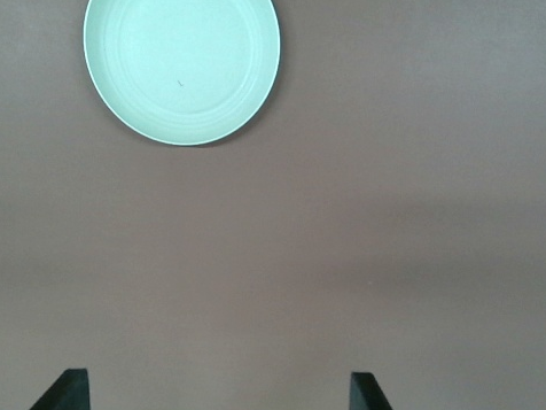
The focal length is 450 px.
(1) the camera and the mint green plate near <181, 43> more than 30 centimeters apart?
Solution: Yes
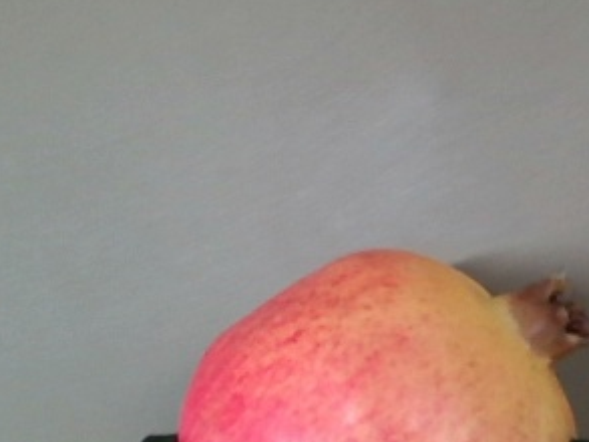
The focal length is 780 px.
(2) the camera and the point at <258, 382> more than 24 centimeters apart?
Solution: No
